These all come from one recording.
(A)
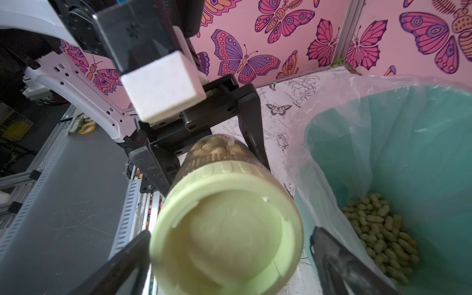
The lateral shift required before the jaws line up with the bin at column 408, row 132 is 0.26 m right.
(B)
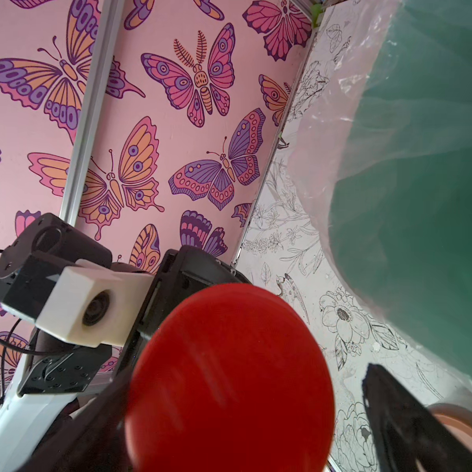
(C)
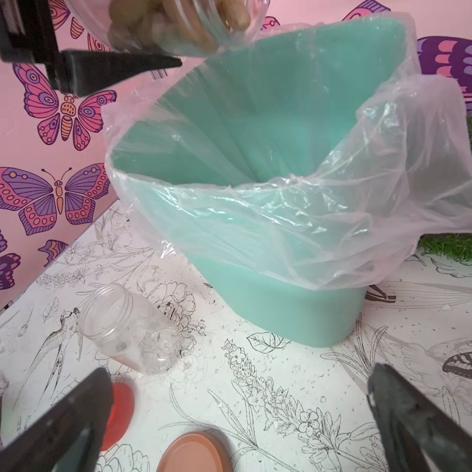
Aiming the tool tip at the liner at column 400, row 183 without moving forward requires 0.08 m right and 0.05 m up.
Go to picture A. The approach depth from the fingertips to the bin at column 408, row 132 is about 0.16 m.
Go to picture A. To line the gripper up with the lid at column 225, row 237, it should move 0.00 m left and 0.01 m up.
